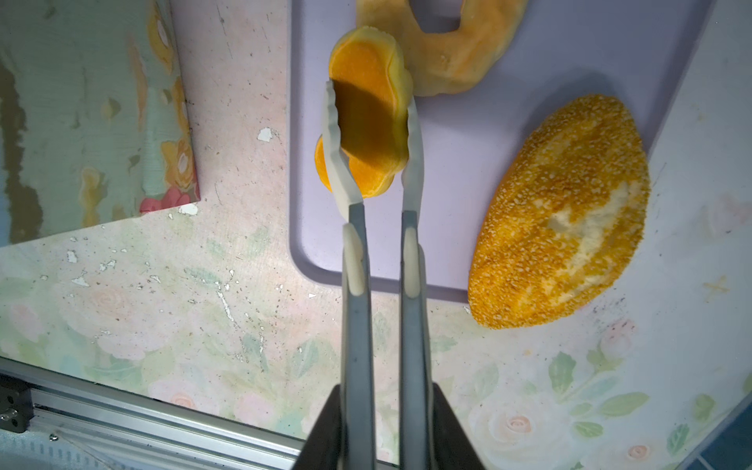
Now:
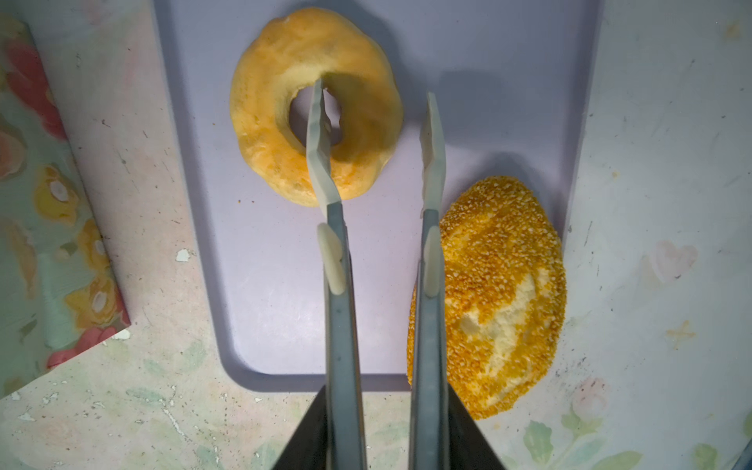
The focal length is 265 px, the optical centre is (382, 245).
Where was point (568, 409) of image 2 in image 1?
[595, 346]
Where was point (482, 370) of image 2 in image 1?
[563, 267]
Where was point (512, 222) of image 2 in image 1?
[616, 132]
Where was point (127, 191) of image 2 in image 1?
[220, 54]
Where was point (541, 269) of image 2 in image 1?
[633, 182]
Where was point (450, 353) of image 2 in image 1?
[535, 248]
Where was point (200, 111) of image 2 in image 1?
out of view
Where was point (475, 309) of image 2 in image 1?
[567, 209]
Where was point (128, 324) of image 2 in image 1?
[198, 199]
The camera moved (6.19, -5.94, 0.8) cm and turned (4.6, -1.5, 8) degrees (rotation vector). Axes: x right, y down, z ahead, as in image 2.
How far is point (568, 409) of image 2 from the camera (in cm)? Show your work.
Same point in image 1: (595, 346)
Lens distortion: small, but non-square pixels can throw off triangulation
Estimated depth ~ 24.6 cm
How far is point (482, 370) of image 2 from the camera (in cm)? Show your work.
Same point in image 1: (563, 267)
Lens distortion: small, but non-square pixels can throw off triangulation
Estimated depth ~ 15.6 cm
